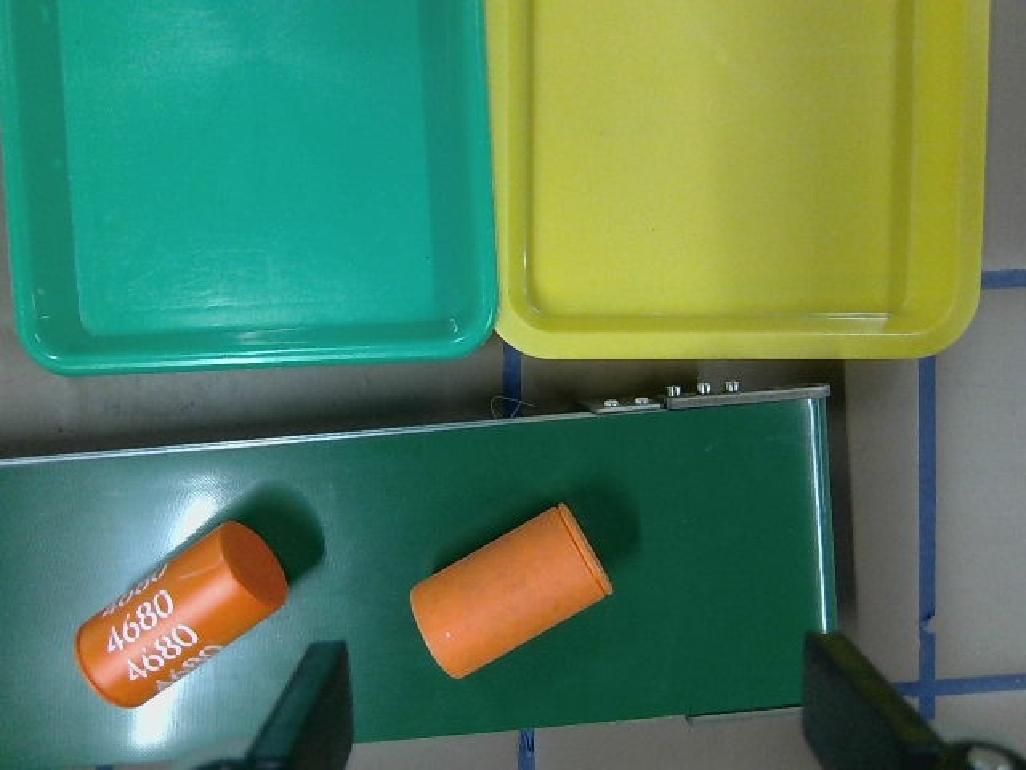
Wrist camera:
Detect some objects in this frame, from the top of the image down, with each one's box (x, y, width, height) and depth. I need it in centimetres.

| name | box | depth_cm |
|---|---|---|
| yellow plastic tray | [487, 0, 502, 358] | 41.1 |
| green plastic tray | [0, 0, 497, 374] | 40.2 |
| orange cylinder | [410, 504, 202, 175] | 33.1 |
| orange cylinder | [75, 521, 214, 186] | 32.7 |

